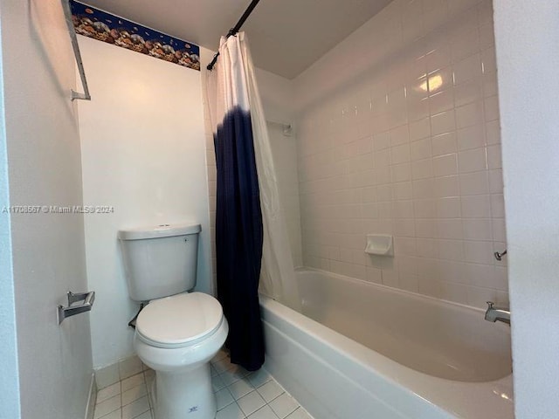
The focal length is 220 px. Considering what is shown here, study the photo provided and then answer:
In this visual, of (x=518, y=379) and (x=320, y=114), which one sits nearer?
(x=518, y=379)

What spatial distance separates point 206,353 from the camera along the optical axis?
0.82 meters

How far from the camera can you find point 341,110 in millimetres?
1601

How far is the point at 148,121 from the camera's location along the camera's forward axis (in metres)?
1.34

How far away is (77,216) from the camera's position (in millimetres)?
1029

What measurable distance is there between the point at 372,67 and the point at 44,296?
1808 mm

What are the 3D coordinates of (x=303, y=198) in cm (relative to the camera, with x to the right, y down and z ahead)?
(21, -10, 196)

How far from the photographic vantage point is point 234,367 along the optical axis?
4.17 feet

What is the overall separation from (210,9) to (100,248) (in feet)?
4.74

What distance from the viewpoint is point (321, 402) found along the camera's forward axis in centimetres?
88

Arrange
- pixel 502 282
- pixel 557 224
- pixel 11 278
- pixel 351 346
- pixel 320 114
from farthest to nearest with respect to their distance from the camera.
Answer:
pixel 320 114, pixel 502 282, pixel 351 346, pixel 11 278, pixel 557 224

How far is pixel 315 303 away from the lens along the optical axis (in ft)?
5.68

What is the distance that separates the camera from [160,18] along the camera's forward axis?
128 centimetres

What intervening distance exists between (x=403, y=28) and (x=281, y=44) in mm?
755

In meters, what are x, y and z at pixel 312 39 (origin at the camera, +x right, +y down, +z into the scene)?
(0.22, -1.16, 1.52)

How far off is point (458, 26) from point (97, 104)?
187 centimetres

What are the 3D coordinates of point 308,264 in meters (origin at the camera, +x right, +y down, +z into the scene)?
(0.26, 0.48, 1.93)

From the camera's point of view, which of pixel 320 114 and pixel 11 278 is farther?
pixel 320 114

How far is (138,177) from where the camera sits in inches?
51.3

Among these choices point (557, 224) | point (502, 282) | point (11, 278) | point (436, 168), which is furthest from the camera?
point (436, 168)

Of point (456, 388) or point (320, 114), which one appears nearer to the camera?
point (456, 388)

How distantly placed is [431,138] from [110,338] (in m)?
2.03

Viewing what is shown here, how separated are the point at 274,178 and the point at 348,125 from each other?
2.48ft
